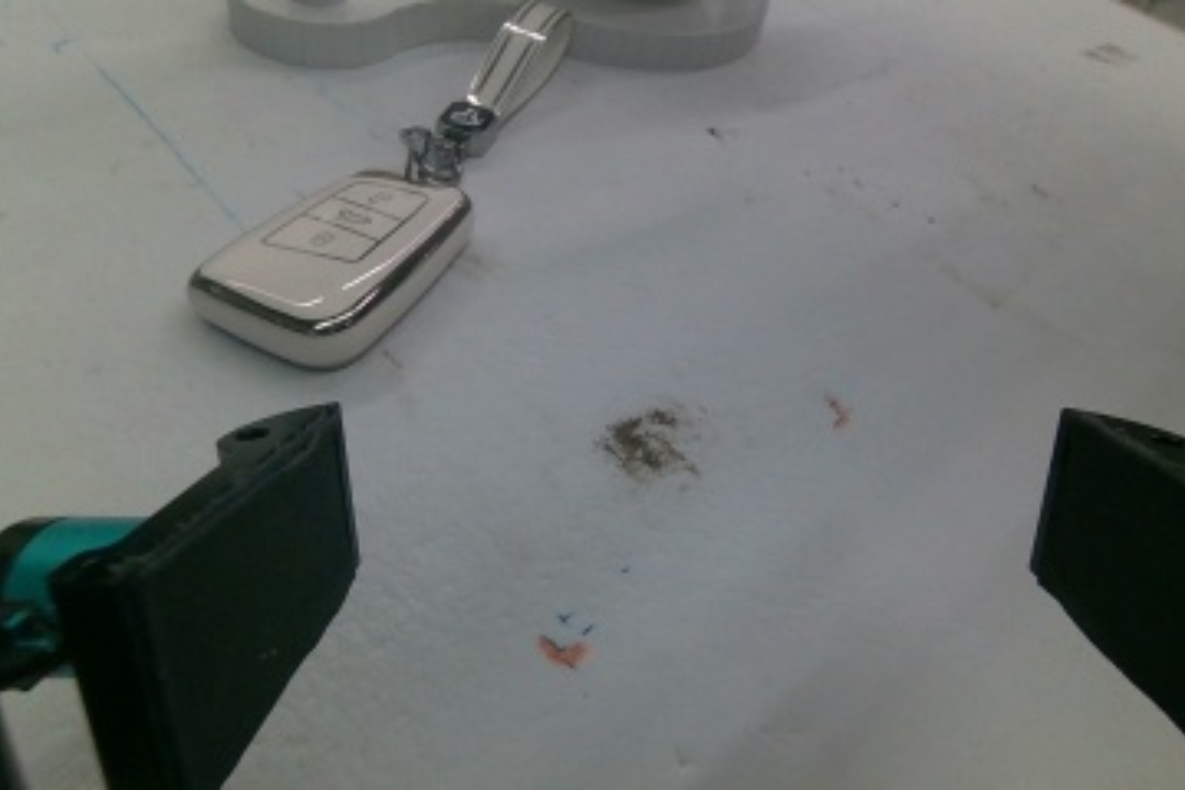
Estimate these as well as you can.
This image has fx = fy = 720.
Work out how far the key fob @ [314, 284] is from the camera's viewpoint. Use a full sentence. Seen from the camera, the key fob @ [314, 284] lies at a depth of 16.1 cm.
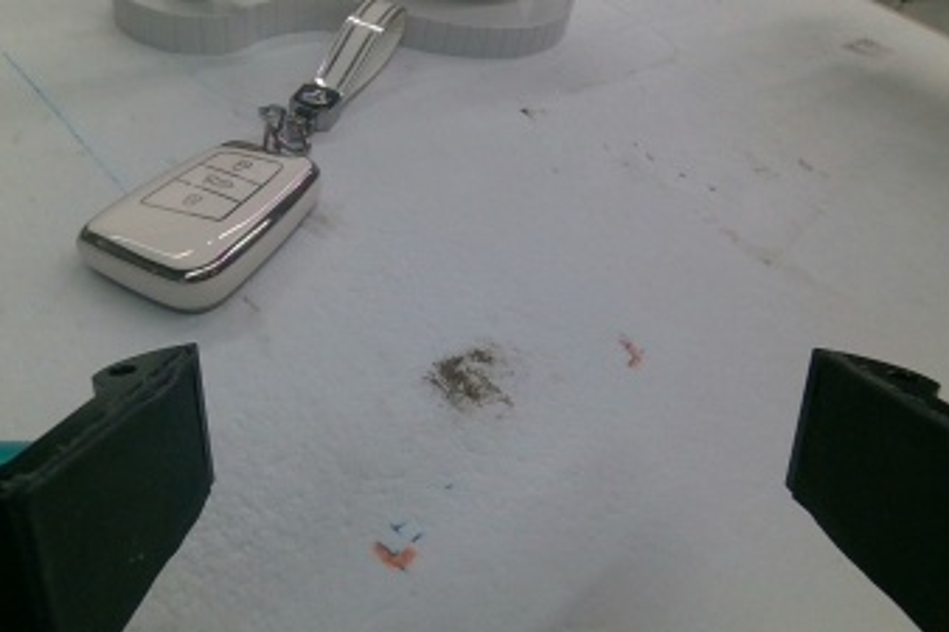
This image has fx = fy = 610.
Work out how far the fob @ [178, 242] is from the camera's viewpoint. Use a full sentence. Seen from the camera, the fob @ [178, 242] lies at a depth of 16.0 cm.
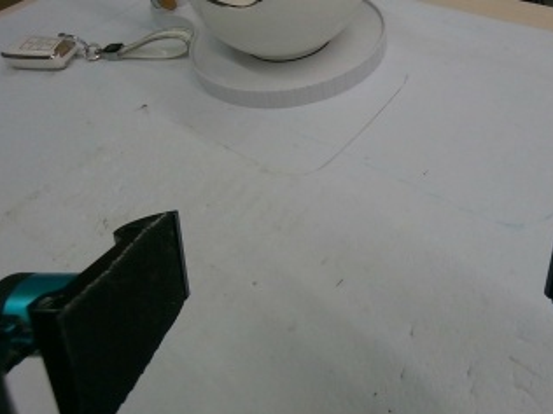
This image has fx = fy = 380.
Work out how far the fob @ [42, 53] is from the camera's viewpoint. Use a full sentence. Seen from the camera, the fob @ [42, 53] lies at a depth of 34.2 cm.
